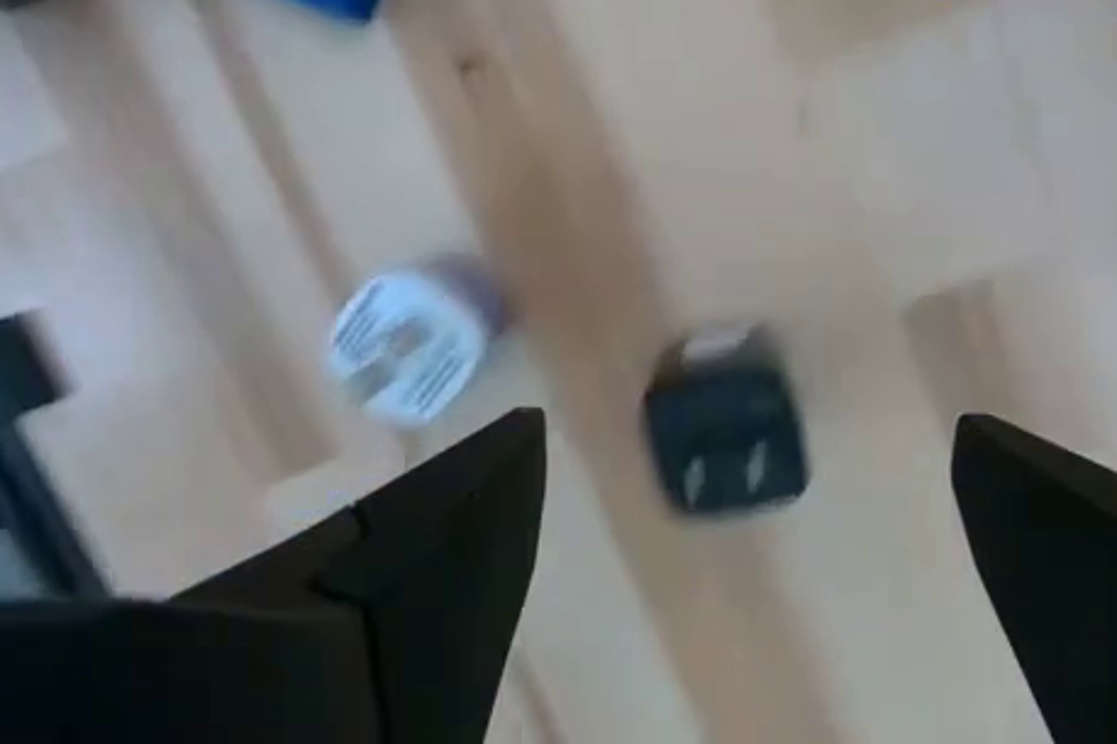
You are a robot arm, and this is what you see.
To put the white knob at (408, 342) where the black plug at (728, 425) is, should it go right or left in the photo?

Right

Is the measured width of the white knob at (408, 342) above 0.01 m?

Yes

